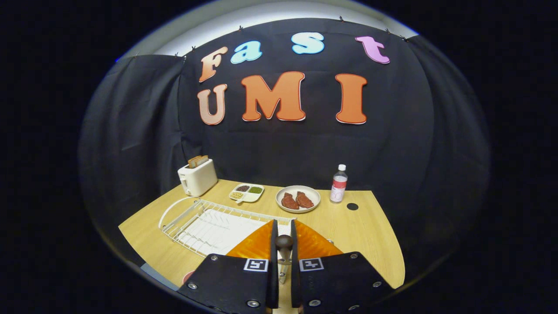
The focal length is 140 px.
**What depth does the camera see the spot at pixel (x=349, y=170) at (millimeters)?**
668 millimeters.

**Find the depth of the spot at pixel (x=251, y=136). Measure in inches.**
29.8 inches.

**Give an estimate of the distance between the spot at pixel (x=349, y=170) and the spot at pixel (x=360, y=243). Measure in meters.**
0.432 meters.

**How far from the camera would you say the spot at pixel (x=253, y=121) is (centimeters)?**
72.0 centimeters.

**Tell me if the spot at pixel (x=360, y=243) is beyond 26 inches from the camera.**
No.

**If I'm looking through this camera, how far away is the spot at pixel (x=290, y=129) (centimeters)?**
68.1 centimeters.

